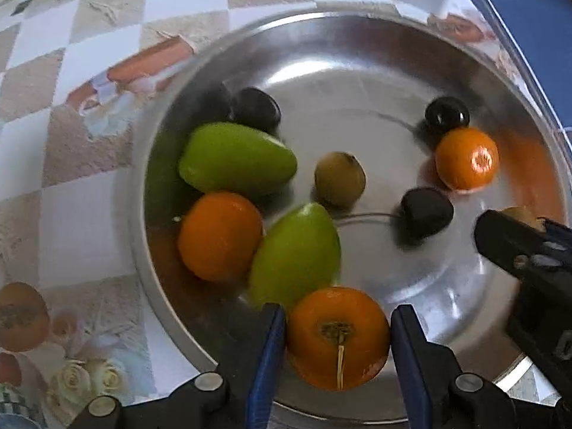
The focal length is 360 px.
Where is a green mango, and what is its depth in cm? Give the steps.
Pixel: (296, 261)
Edges: (248, 289), (336, 230)
Apparent size = sqrt((336 - 248)**2 + (289 - 230)**2) = 106 px
True size ~ 4.5 cm
Depth = focal length * true size / apparent size = 360 * 4.5 / 106 = 15.3 cm
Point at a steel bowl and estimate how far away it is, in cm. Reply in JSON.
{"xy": [352, 79], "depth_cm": 22.0}
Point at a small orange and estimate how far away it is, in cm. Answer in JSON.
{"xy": [467, 154], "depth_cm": 18.3}
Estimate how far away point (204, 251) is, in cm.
14.5
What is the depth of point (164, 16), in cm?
22.2
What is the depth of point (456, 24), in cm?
26.5
